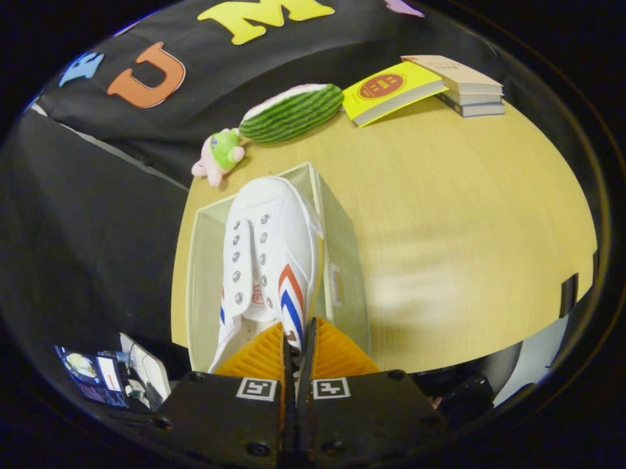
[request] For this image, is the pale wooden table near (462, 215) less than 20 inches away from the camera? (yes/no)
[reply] yes
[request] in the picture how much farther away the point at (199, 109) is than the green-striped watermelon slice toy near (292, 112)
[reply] 4.7 inches
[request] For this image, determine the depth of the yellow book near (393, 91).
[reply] 13.4 inches
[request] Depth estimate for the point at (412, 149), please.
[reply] 14.3 inches
